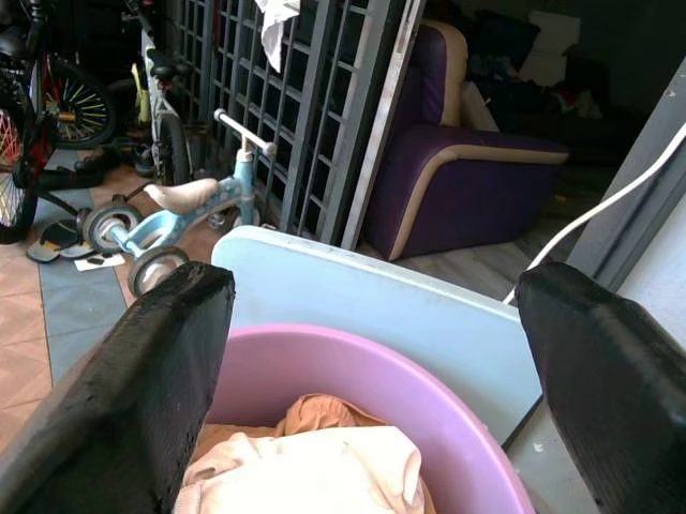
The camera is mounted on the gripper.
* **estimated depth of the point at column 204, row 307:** 7.9cm
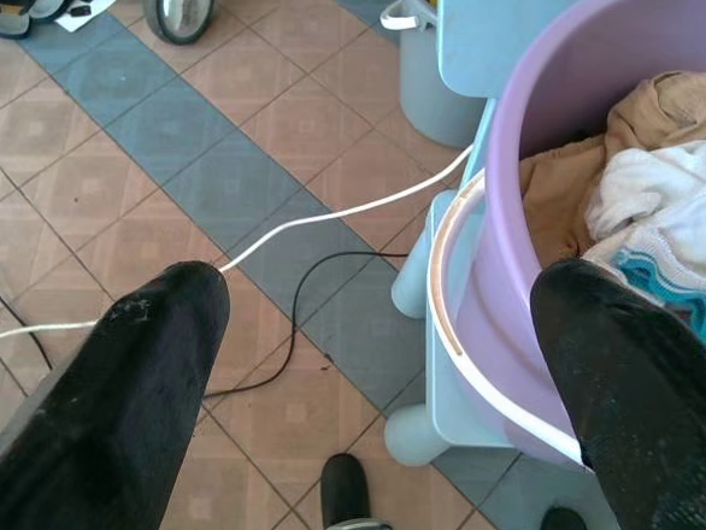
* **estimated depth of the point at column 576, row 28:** 27.6cm
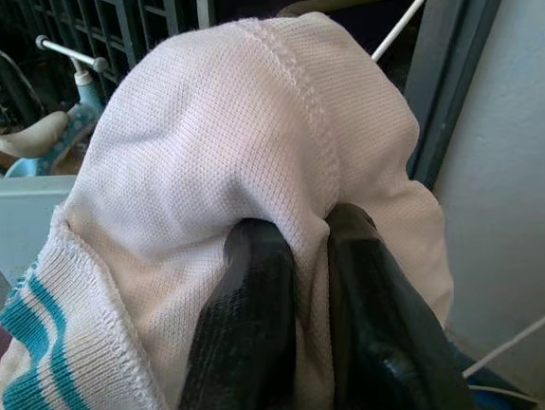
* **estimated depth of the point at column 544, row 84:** 50.0cm
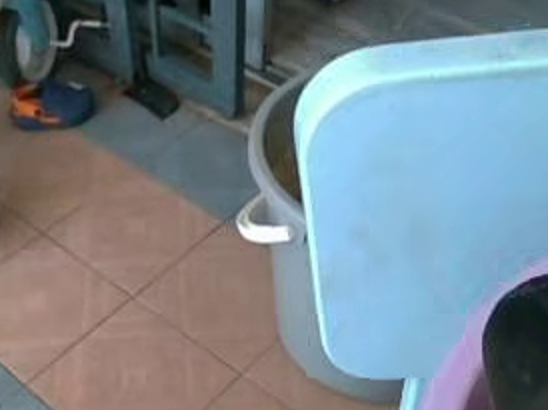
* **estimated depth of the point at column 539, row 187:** 37.6cm
